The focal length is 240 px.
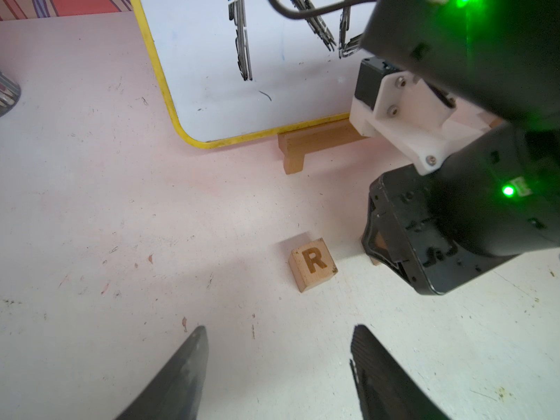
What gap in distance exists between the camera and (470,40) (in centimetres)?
6.9

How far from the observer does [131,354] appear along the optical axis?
17.8cm

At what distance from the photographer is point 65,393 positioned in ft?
0.542

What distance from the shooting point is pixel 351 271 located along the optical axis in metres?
0.217

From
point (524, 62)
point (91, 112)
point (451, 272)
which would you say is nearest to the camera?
point (524, 62)

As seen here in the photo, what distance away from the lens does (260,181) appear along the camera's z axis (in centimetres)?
25.1

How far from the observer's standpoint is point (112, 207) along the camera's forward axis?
22.7 cm

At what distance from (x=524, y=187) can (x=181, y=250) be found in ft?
0.742

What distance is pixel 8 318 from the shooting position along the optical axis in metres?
0.182

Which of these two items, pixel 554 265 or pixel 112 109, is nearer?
pixel 554 265

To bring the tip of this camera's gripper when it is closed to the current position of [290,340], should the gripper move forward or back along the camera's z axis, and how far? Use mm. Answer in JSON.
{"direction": "forward", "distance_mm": 93}

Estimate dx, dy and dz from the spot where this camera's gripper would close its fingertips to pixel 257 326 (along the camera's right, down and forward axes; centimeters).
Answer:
(-1.8, 3.9, 9.6)

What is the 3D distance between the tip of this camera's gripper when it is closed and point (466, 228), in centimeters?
10.4

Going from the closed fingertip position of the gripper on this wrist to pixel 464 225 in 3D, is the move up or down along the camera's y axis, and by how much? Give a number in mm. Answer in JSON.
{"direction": "up", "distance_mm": 42}

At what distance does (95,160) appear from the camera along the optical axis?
24.8 cm

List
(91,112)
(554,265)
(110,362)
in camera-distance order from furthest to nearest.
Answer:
(91,112) > (554,265) > (110,362)

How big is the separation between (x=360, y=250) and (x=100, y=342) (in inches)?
8.90

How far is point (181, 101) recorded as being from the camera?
0.178 meters

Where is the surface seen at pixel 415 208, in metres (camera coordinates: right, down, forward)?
(0.075, -0.001, 0.130)

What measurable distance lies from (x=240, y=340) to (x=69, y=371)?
0.403 ft

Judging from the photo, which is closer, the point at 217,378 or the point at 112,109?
the point at 217,378

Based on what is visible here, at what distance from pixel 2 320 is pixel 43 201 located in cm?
9.8

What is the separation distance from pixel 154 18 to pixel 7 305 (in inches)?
9.14

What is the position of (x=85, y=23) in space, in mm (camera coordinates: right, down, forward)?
(-295, -265, 350)

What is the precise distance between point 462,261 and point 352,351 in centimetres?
7.4

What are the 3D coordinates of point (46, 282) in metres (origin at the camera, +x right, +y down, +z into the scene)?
(-0.194, 0.056, 0.194)
